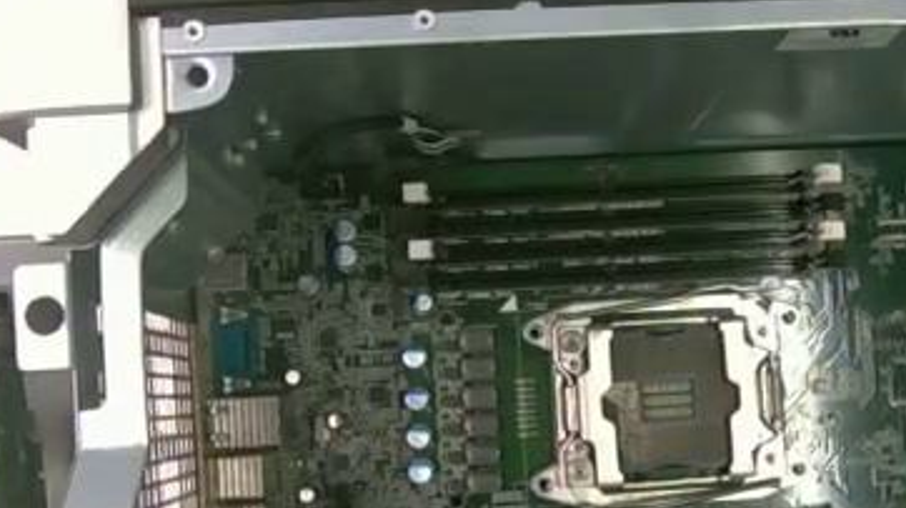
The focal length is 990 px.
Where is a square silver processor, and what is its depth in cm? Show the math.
Location: (669, 384)
Edges: (556, 407), (781, 392)
Size in pixels = sqrt((781 - 556)^2 + (407 - 392)^2) = 225 px
True size ≈ 8.3 cm
Distance from the camera = focal length * true size / size in pixels = 990 * 8.3 / 225 = 36.5 cm
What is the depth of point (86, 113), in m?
0.21
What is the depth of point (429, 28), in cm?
21.5
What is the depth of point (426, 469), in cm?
35.2
